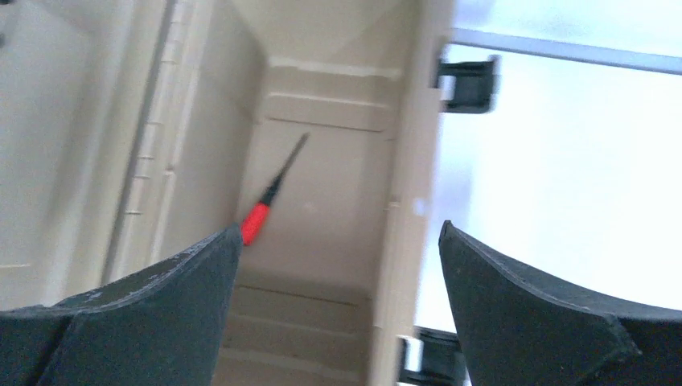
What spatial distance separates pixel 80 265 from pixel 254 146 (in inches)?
9.88

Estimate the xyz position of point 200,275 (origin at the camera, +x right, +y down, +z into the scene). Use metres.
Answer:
(-0.043, 0.025, 0.105)

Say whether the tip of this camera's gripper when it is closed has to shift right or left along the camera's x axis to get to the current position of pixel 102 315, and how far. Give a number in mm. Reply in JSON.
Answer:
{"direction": "left", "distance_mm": 42}

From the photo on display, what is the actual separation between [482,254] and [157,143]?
30.1 centimetres

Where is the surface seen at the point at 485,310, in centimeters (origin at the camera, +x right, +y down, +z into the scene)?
(4.2, 3.4, 10.2)

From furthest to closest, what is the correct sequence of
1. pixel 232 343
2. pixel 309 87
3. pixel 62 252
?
1. pixel 309 87
2. pixel 232 343
3. pixel 62 252

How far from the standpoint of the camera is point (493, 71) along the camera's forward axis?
0.33m

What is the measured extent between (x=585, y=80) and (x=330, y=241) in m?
0.41

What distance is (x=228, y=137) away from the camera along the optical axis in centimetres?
41.0

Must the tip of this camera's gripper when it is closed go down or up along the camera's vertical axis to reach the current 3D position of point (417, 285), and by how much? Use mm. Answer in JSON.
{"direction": "down", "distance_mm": 56}

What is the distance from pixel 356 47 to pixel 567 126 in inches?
11.74

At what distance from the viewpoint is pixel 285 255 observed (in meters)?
0.45

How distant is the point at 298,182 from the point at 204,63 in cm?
18.4

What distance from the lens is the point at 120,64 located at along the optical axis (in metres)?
0.29

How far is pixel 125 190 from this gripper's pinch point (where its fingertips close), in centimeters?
23.4

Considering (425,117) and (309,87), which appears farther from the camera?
(309,87)

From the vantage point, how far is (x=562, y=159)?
451mm

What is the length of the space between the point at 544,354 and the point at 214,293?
96mm

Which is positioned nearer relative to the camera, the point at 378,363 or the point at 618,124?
the point at 378,363

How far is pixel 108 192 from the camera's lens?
28.2 cm

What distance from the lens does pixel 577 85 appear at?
46.5 centimetres

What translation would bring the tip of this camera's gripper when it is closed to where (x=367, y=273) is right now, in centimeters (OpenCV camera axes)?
(3.1, 8.4, 29.1)

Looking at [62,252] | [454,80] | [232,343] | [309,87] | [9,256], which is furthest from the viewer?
[309,87]

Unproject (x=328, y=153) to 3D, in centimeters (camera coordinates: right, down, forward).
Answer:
(-2.1, -5.4, 46.7)

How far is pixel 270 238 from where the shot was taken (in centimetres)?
45.5

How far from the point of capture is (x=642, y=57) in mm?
462

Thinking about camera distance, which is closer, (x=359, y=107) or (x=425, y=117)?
(x=425, y=117)
